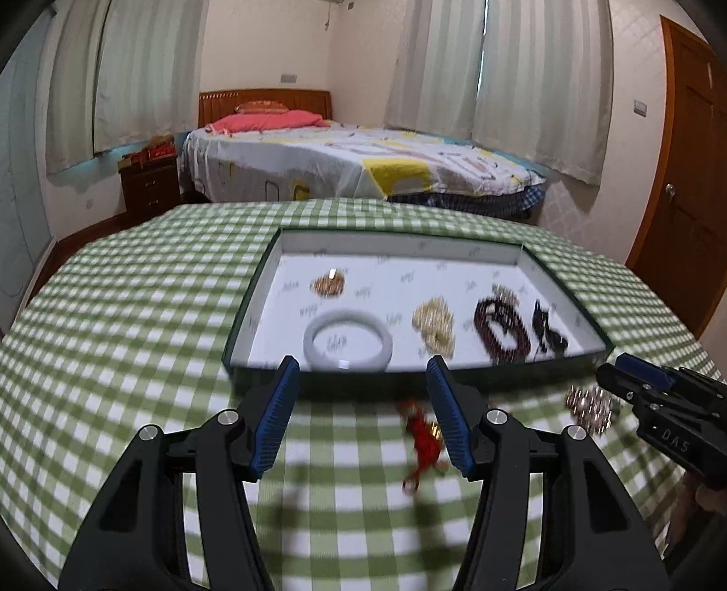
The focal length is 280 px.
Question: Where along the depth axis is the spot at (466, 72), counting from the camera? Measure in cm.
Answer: Close to 133.2 cm.

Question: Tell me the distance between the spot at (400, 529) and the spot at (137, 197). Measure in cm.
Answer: Estimated: 220.7 cm.

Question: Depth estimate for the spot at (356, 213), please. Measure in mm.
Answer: Looks like 444 mm.

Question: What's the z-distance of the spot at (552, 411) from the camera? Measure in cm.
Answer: Roughly 17.4 cm from the viewpoint.

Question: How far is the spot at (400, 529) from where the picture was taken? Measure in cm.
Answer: About 11.1 cm from the camera.

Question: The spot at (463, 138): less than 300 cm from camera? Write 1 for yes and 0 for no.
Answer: 1

